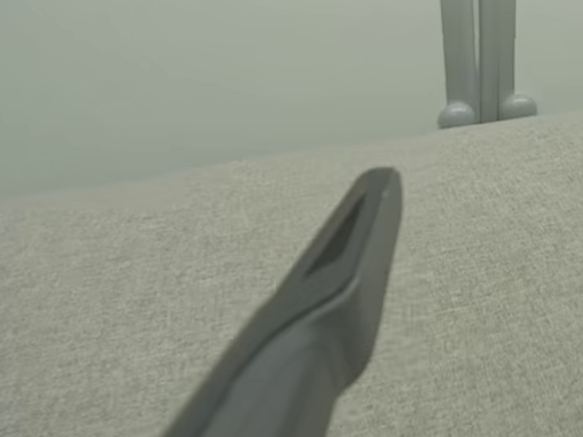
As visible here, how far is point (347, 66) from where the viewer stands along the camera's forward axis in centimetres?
65.0

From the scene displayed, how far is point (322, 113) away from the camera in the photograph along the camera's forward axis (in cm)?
67.7

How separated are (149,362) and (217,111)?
44.8cm

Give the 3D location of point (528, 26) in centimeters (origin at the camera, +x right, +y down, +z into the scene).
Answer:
(23.2, -19.6, 62.2)

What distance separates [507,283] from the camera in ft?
0.805

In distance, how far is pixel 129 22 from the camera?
62.9 centimetres

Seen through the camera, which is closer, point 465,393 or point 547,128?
point 465,393

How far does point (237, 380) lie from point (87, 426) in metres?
0.182

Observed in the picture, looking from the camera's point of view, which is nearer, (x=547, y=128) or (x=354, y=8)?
(x=547, y=128)

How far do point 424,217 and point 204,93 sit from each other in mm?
413

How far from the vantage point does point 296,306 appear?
8.1cm

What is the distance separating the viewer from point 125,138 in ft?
2.277

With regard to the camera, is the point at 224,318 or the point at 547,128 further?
the point at 547,128

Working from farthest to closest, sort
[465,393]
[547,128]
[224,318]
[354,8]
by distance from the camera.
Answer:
[354,8] > [547,128] > [224,318] > [465,393]

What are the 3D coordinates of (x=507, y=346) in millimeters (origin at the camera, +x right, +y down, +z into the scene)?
(73, 45, 222)

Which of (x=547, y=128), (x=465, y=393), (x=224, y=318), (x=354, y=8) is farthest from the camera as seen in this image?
(x=354, y=8)

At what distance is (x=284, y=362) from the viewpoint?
0.075m

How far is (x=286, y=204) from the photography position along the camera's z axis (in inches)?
13.09

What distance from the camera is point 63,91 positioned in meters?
0.666

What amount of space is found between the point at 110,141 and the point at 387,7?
291 millimetres

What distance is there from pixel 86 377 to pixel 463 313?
130 mm

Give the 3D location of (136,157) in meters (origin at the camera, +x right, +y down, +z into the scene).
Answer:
(-0.142, -0.061, 0.704)

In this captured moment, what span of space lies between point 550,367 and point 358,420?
0.064 metres
